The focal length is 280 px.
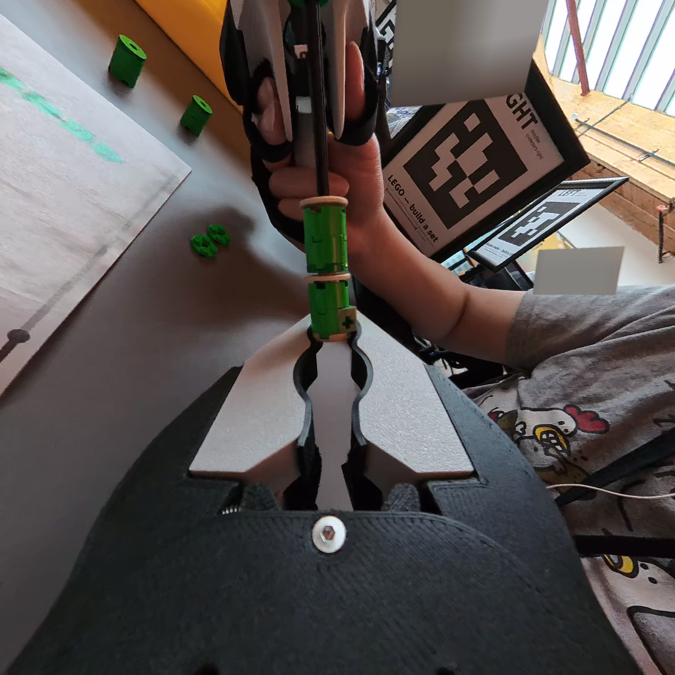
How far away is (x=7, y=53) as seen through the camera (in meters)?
0.143

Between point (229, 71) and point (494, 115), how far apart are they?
493 mm

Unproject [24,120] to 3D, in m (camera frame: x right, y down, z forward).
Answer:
(-0.147, -0.102, 0.133)

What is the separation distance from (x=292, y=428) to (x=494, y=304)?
1.187 feet

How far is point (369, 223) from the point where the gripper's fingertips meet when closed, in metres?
0.120

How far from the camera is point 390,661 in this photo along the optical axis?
3.8 cm

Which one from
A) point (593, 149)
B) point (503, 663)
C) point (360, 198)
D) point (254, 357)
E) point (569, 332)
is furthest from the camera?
point (593, 149)

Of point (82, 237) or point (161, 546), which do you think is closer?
point (161, 546)

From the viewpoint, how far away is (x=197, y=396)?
0.132 meters

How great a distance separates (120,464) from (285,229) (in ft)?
0.540

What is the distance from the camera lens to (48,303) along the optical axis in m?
0.104

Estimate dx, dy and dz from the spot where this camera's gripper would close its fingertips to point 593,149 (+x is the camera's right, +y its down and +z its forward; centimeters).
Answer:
(432.0, -315.1, 461.7)

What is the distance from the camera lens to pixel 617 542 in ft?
0.689

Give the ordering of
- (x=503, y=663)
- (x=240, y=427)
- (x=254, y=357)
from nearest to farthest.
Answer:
(x=503, y=663) → (x=240, y=427) → (x=254, y=357)

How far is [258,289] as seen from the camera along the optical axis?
20.4cm

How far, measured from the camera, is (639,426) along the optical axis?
0.811 feet

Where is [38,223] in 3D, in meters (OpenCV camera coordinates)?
(-0.122, -0.046, 0.116)

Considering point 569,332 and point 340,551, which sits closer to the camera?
point 340,551

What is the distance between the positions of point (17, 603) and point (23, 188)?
0.480 ft

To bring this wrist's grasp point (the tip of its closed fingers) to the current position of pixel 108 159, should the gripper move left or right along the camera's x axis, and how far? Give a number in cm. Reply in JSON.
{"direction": "left", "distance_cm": 12.8}

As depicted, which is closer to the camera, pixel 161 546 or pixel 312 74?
pixel 161 546

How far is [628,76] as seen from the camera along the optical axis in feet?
15.554

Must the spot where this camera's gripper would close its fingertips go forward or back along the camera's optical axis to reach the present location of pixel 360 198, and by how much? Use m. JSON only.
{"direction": "forward", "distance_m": 0.056}

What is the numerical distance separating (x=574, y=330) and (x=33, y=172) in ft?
1.467

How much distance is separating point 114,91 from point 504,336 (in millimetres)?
427

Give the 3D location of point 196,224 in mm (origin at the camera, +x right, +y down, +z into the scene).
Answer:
(-94, -75, 188)

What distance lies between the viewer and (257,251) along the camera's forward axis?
227 mm
